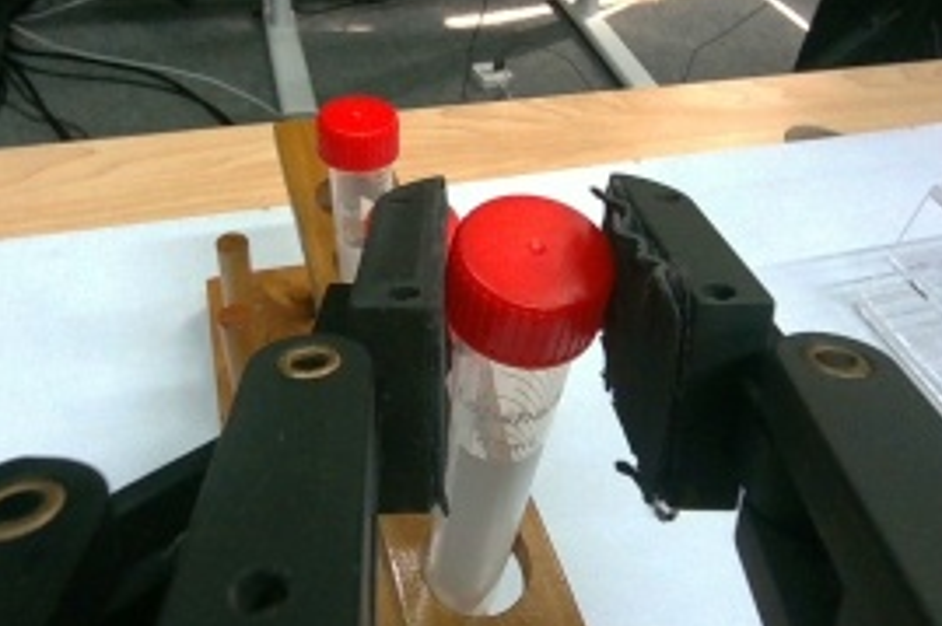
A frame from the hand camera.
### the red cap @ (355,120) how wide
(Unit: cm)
1.9 cm

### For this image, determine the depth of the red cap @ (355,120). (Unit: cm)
19.0 cm

